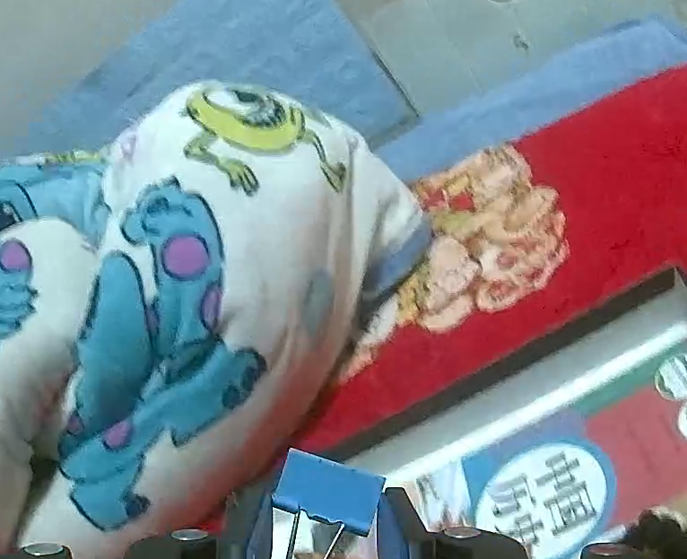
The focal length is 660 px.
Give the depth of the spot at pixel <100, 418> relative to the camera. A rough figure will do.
Close to 49 cm.
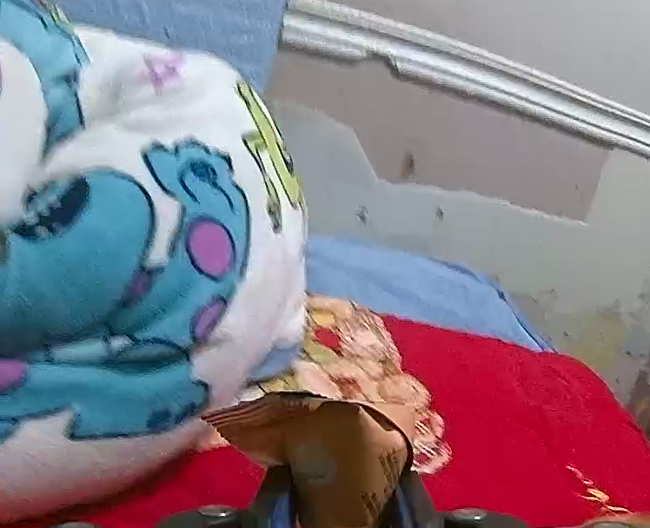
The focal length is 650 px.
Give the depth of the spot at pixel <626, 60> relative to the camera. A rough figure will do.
Close to 119 cm.
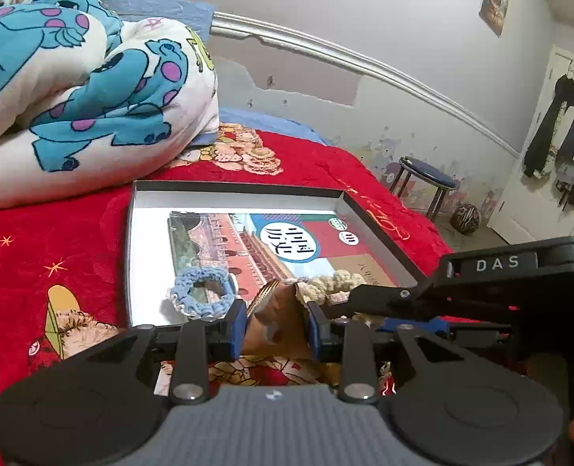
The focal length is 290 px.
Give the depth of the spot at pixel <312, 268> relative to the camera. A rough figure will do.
Close to 34 cm.
